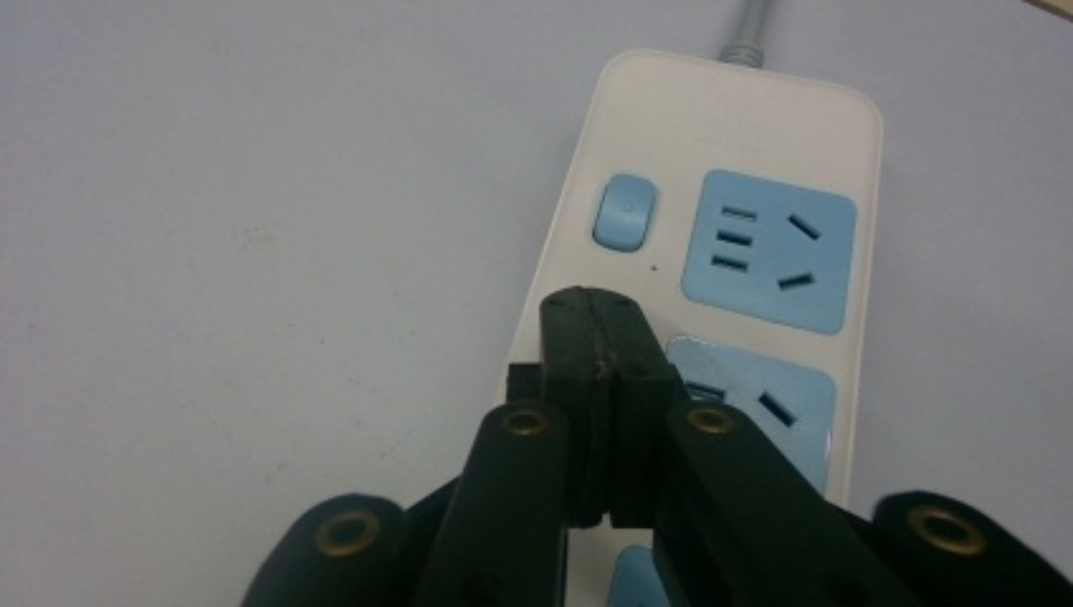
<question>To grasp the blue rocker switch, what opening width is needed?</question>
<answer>1.1 centimeters</answer>
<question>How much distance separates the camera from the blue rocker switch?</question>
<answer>12.3 centimeters</answer>
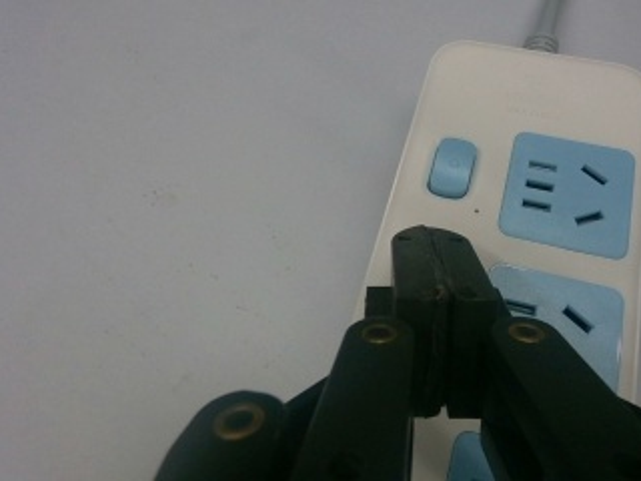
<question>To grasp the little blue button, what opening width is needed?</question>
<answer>1.1 centimeters</answer>
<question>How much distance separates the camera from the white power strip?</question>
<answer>12.3 centimeters</answer>
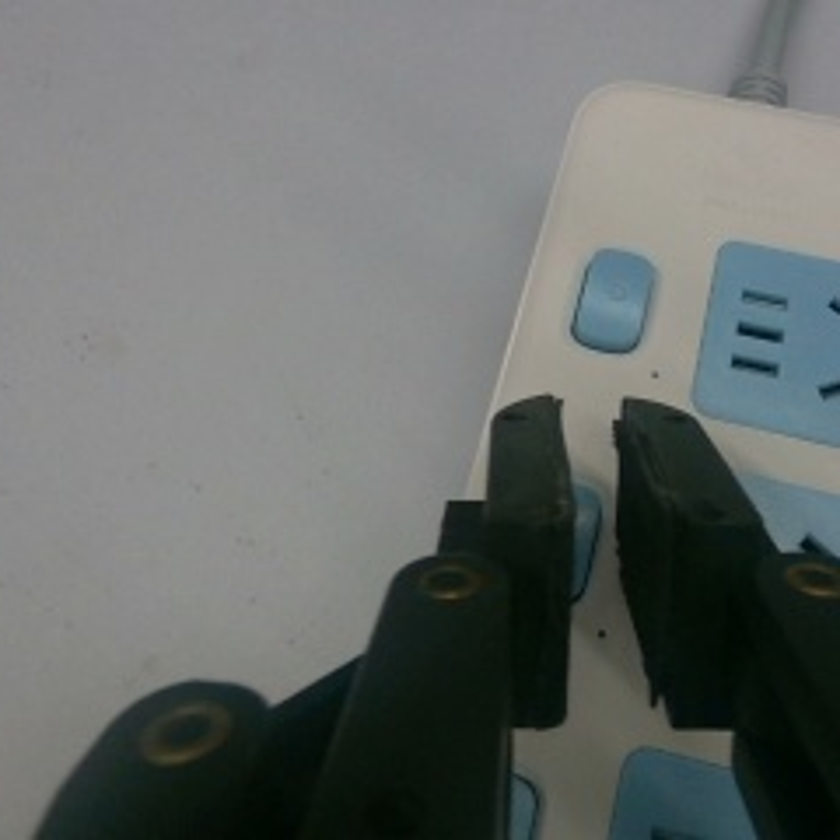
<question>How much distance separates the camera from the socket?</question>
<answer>12.4 centimeters</answer>
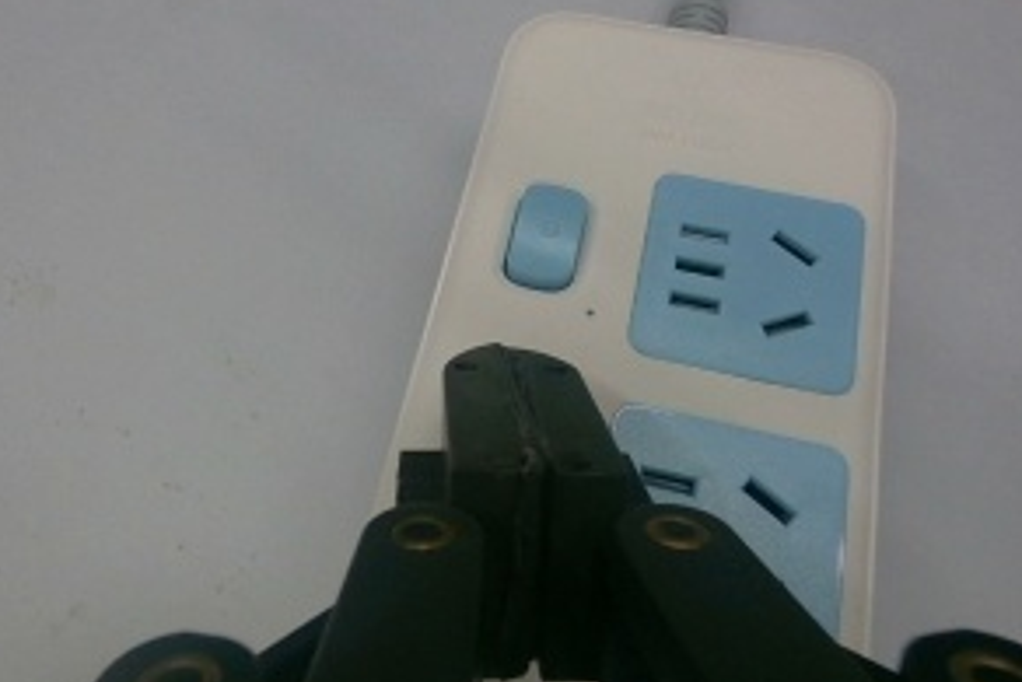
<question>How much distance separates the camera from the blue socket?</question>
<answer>11.9 centimeters</answer>
